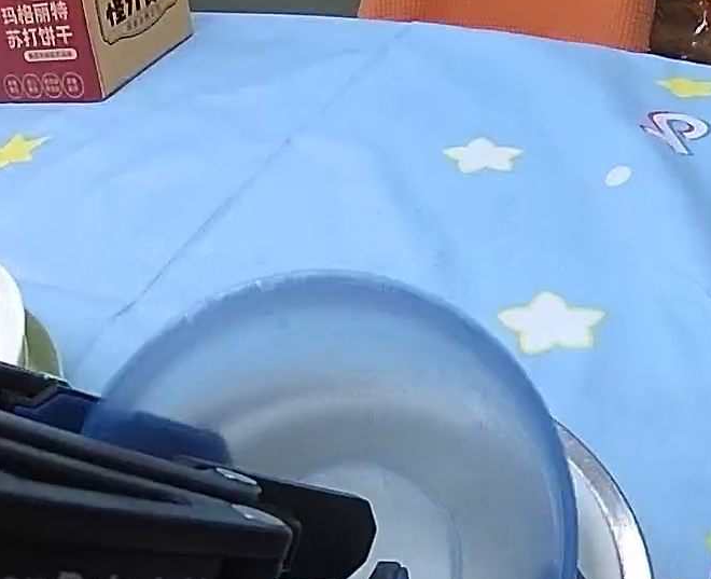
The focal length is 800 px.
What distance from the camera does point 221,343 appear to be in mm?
157

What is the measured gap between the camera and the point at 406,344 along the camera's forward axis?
15.1 cm

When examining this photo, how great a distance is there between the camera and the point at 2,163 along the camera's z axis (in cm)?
47.0

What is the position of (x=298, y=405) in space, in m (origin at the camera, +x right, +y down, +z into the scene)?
(-0.011, 0.023, 0.158)

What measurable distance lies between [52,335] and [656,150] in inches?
12.00

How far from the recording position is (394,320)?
15.1 centimetres

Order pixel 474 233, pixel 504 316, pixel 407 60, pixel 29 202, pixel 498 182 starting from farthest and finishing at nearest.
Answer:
pixel 407 60 → pixel 29 202 → pixel 498 182 → pixel 474 233 → pixel 504 316

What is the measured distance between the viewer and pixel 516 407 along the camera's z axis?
132 mm

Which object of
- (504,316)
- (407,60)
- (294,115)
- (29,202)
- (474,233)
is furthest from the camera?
(407,60)

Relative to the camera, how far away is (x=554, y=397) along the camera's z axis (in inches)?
10.54

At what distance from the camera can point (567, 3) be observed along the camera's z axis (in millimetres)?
877

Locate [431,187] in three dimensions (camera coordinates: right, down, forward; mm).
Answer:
(36, -49, 384)

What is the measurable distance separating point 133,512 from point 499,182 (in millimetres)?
332

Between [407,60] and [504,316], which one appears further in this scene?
[407,60]

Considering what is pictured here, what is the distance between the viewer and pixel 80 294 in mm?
347

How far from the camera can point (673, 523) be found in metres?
0.22

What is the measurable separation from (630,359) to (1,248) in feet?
1.00

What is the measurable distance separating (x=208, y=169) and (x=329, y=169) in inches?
2.62

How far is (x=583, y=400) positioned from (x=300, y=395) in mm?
140

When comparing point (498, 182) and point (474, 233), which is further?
point (498, 182)

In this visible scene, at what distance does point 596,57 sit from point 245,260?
28.8 centimetres

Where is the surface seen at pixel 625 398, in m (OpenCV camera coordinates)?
(0.092, 0.037, 0.264)

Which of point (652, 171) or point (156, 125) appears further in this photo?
point (156, 125)
